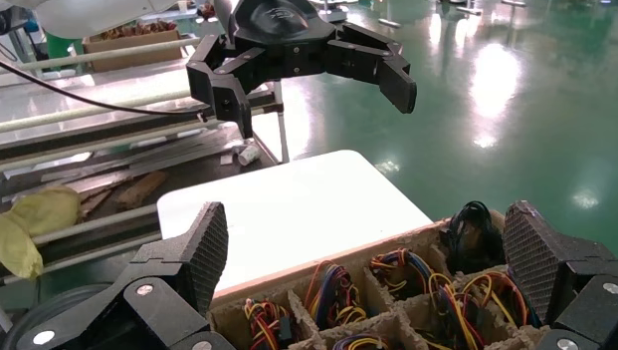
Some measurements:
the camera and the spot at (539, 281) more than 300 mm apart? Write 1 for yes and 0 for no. 0
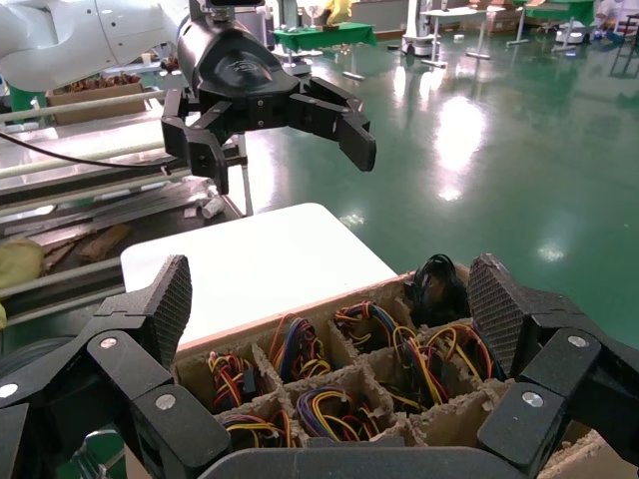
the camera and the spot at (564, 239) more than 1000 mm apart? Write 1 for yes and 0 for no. 1
